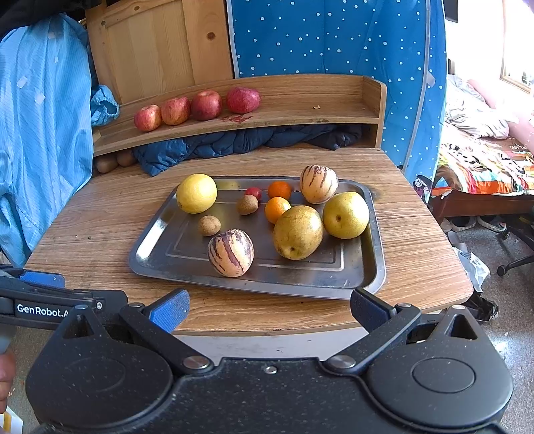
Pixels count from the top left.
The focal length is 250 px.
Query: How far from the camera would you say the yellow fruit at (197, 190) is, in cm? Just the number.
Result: 32.5
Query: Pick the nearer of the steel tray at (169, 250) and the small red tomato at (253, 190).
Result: steel tray
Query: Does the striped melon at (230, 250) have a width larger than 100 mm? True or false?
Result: false
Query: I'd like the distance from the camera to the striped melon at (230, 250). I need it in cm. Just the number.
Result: 23.4
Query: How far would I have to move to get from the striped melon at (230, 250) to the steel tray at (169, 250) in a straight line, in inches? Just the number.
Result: 4.5
